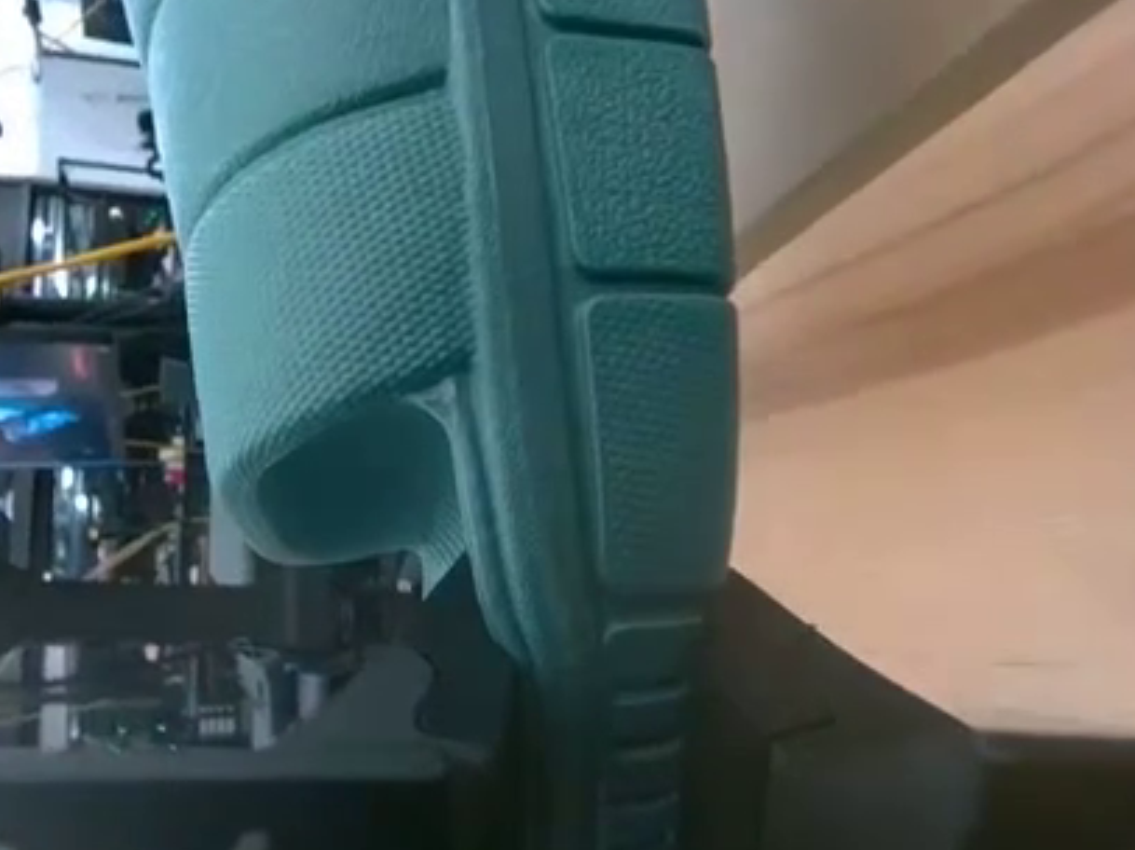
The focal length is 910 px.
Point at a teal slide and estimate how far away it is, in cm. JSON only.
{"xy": [423, 43], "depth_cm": 7.6}
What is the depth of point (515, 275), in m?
0.074
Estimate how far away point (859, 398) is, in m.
0.349
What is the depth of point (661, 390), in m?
0.076
